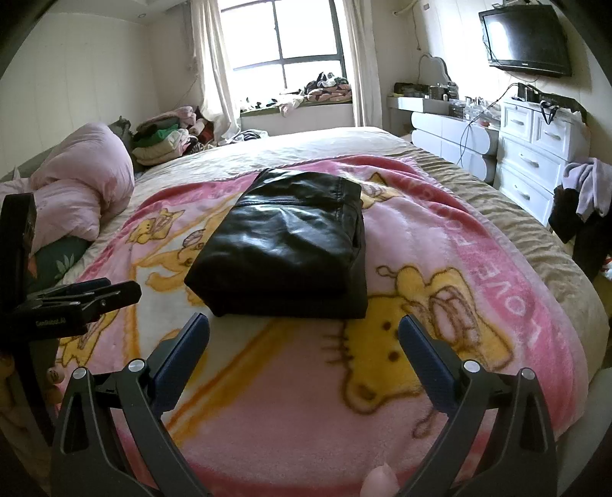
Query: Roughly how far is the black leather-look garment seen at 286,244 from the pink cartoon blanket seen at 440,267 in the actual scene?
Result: roughly 21.6 cm
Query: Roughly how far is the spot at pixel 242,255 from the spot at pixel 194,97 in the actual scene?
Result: roughly 295.0 cm
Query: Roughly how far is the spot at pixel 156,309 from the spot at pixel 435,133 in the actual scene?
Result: roughly 214.7 cm
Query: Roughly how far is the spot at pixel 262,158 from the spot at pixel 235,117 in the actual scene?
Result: roughly 186.3 cm
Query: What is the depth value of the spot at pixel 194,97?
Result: roughly 216.3 cm
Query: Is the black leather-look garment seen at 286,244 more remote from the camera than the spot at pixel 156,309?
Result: no
